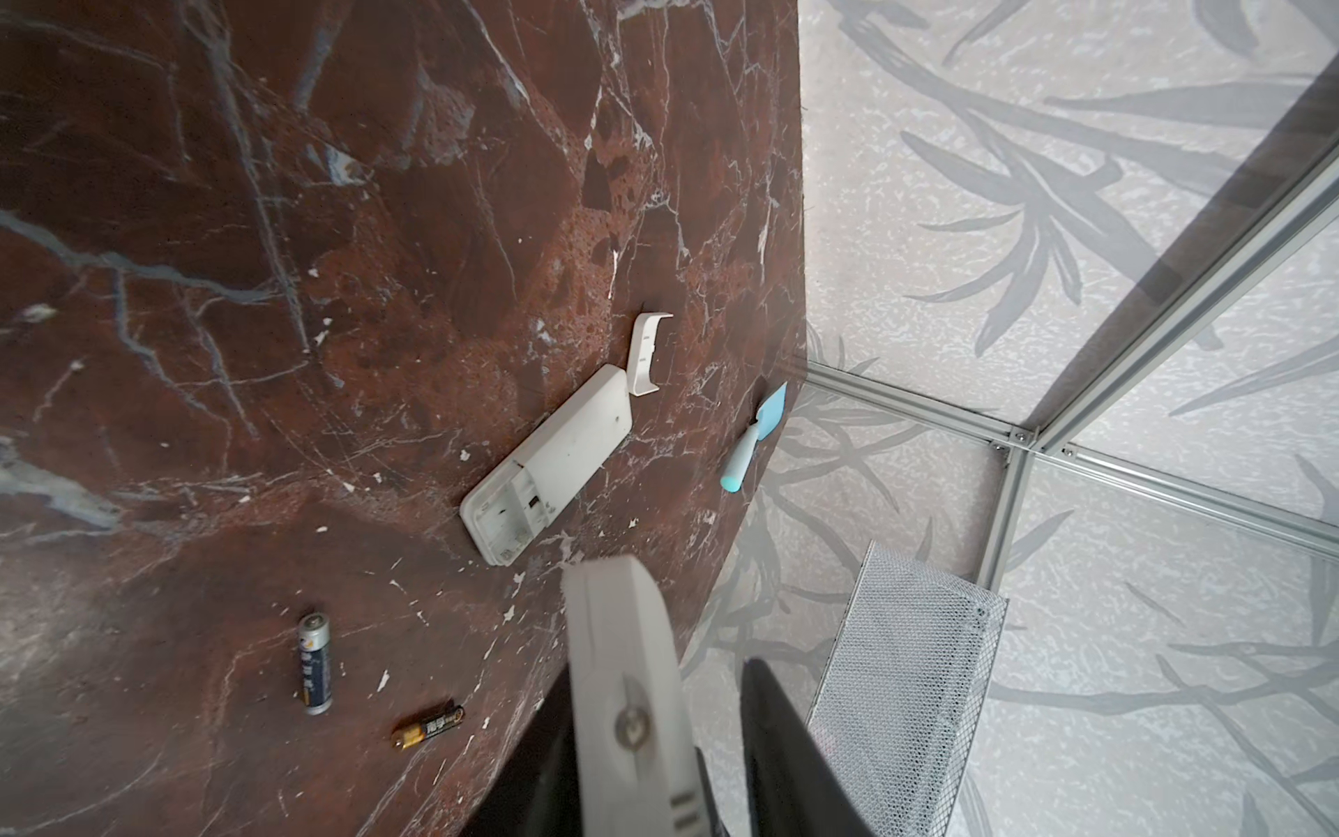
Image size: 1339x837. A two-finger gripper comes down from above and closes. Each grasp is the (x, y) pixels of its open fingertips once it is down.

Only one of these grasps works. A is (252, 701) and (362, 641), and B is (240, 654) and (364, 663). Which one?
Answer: A

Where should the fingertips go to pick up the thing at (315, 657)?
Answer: [[263, 686], [350, 640]]

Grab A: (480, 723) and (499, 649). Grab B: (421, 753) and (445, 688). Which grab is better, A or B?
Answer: B

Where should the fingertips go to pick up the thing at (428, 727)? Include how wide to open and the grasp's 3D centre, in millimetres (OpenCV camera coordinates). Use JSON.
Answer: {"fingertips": [[419, 747], [440, 693]], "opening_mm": 31, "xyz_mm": [-137, 164, 271]}

